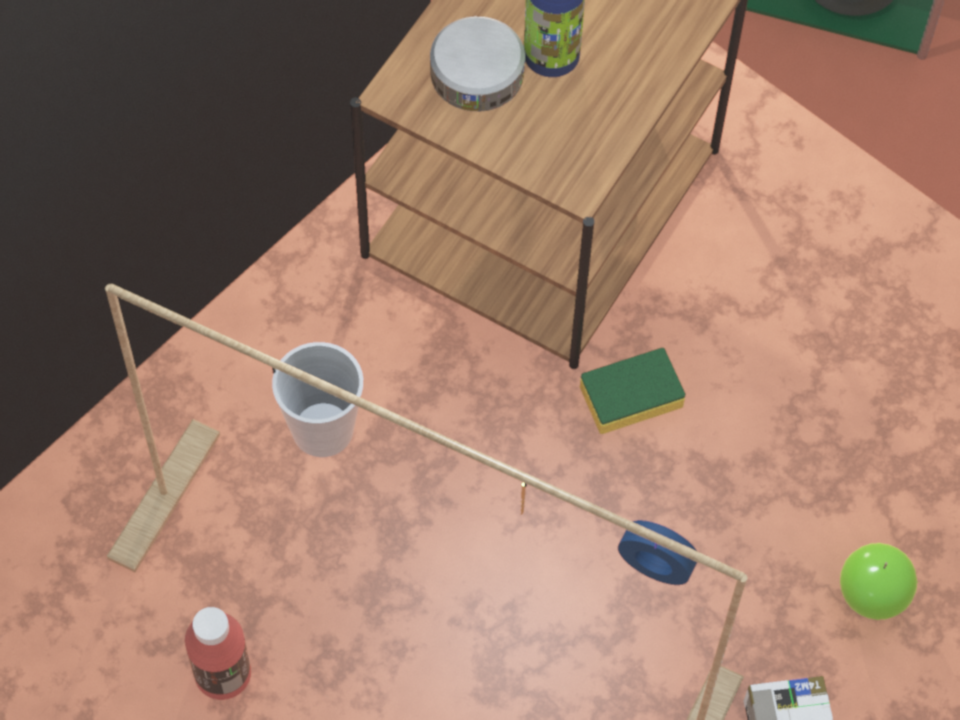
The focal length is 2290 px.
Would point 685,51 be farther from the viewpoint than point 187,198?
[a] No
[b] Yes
a
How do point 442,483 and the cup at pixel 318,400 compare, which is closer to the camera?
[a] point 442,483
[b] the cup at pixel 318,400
b
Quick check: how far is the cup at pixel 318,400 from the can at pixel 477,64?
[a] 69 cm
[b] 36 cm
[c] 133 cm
b
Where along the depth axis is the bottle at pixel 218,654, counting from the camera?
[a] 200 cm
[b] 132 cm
a
